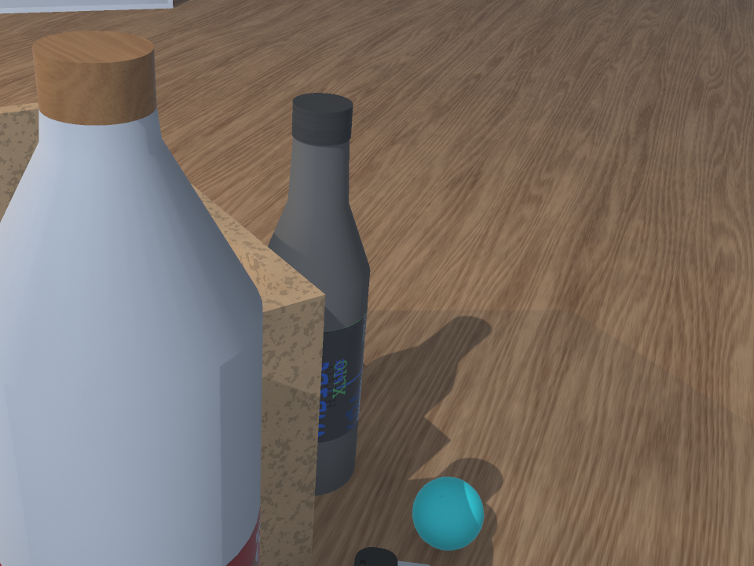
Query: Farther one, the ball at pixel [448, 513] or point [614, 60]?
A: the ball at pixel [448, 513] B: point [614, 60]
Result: B
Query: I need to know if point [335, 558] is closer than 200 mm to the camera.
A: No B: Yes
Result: A
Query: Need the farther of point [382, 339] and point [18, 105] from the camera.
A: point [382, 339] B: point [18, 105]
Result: A
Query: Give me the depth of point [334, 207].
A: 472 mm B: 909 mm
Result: A
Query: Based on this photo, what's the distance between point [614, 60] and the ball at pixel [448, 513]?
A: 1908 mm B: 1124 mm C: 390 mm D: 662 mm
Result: B
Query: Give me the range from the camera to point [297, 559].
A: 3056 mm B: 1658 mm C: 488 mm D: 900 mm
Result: C
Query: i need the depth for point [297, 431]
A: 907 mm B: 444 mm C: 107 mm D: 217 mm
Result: B
